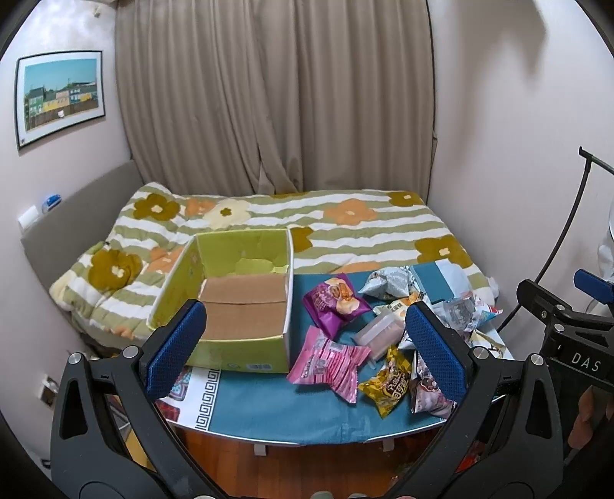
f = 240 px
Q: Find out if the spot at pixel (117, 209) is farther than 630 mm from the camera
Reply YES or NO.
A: YES.
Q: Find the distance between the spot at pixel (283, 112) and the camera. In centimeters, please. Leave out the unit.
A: 132.6
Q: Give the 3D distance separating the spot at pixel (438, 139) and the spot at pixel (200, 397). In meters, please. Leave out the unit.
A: 1.752
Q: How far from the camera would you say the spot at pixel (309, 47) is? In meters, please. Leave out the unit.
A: 1.084
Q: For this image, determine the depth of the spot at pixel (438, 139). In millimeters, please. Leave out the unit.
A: 1311
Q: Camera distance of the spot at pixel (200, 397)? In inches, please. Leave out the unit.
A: 13.0
